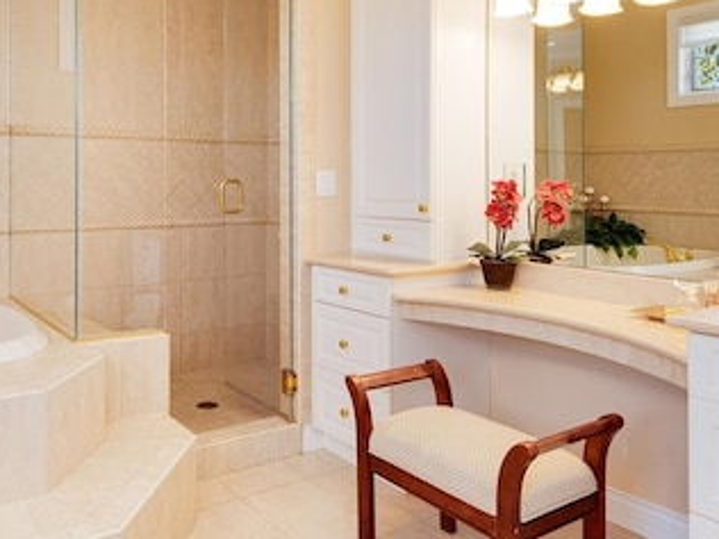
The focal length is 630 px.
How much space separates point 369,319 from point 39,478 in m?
1.31

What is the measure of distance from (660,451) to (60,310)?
2.18 m

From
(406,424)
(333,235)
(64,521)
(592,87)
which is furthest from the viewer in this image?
(333,235)

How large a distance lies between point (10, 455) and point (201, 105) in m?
1.86

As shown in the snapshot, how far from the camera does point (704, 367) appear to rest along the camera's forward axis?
1664mm

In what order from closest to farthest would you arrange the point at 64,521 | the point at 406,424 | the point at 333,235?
the point at 64,521 → the point at 406,424 → the point at 333,235

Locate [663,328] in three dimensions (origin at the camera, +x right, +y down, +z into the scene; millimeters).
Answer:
(852, 152, 2059)

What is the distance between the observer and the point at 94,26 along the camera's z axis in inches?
94.1

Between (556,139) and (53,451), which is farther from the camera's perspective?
(556,139)

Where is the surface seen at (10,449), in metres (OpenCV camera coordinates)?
(-0.98, 0.50, 1.70)

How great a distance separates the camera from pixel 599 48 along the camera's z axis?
2.41 metres

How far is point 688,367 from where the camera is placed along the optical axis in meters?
1.71

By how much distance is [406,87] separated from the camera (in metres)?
2.64

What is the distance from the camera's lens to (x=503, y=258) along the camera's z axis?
2.65m

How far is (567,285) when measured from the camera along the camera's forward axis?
2.59m

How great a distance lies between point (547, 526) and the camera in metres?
1.79

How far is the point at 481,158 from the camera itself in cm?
274

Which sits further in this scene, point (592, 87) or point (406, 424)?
point (592, 87)

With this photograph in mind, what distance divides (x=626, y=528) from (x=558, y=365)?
1.82 feet

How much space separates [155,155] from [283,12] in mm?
895

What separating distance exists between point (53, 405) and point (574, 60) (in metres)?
2.19

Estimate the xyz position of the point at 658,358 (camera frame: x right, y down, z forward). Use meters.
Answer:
(0.76, 0.21, 1.87)

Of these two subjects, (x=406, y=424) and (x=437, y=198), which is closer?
(x=406, y=424)
